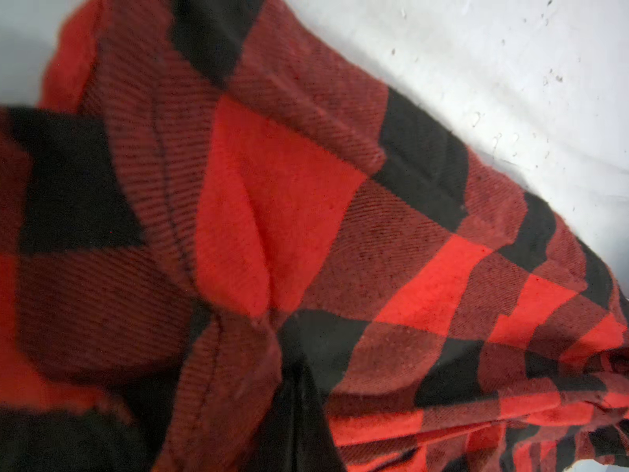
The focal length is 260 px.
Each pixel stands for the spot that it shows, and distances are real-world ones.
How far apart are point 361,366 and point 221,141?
97 mm

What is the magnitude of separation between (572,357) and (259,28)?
0.891ft

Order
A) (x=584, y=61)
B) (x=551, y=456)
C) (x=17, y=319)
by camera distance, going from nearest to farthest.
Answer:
(x=17, y=319) < (x=584, y=61) < (x=551, y=456)

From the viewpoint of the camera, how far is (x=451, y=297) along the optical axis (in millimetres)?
125

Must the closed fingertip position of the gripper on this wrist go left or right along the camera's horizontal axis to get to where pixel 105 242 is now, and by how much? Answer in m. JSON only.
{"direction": "left", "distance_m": 0.043}

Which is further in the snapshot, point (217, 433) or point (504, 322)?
point (504, 322)

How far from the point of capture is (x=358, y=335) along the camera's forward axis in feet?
0.352

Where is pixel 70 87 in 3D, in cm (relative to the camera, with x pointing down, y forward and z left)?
(-2.9, 5.1, 5.1)

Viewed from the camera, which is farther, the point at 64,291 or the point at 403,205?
the point at 403,205

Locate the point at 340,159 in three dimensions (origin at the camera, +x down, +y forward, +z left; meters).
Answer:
(-0.022, 0.082, -0.008)

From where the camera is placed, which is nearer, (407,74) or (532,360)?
(407,74)

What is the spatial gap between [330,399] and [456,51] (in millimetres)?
136

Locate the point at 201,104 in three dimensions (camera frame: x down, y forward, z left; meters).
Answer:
(-0.029, 0.061, 0.027)

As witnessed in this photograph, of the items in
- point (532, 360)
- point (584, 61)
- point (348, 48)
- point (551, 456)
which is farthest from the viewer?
point (551, 456)

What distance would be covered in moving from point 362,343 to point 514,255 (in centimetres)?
8.7

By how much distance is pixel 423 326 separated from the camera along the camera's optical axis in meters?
0.123

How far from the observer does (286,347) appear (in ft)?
0.304

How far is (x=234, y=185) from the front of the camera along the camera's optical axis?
0.232 feet

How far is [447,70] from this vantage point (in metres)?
0.102

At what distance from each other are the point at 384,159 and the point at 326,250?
0.108ft

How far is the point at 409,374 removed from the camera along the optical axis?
12.6 cm

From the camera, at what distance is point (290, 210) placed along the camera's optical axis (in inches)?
3.14

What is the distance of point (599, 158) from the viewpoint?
0.183 m

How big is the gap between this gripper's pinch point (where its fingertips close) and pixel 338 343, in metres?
0.021

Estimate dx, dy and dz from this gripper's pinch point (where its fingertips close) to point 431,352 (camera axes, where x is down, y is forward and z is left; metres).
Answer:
(0.001, 0.035, -0.061)

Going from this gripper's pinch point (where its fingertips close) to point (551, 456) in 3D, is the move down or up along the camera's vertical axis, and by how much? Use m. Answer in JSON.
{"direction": "down", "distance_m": 0.116}

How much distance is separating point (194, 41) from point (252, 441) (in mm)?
93
